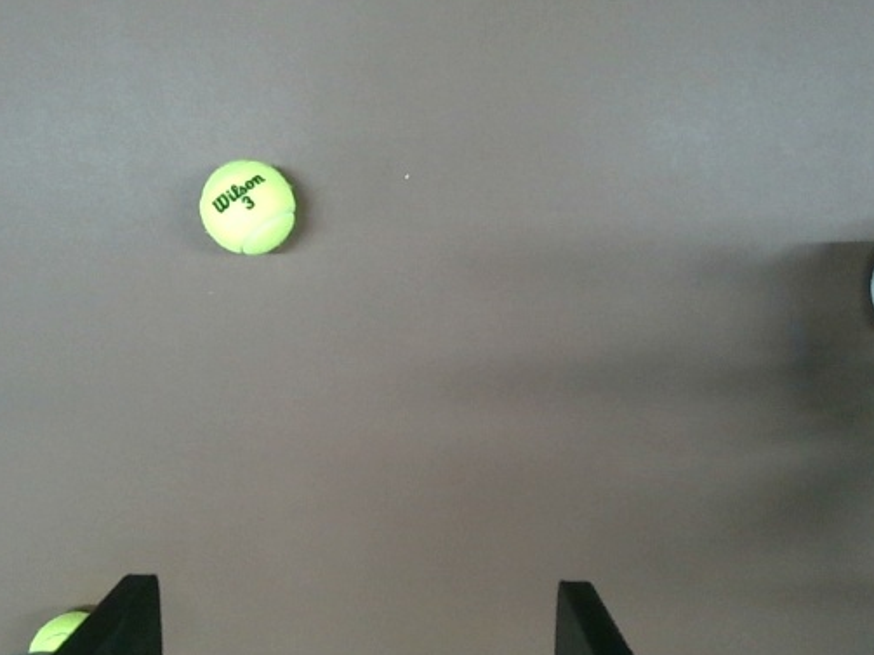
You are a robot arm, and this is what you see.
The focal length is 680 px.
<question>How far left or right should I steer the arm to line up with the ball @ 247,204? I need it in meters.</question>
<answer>Left 0.099 metres</answer>
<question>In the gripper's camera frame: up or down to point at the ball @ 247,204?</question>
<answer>Up</answer>
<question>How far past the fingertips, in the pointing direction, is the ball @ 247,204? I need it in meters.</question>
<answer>About 0.326 metres</answer>
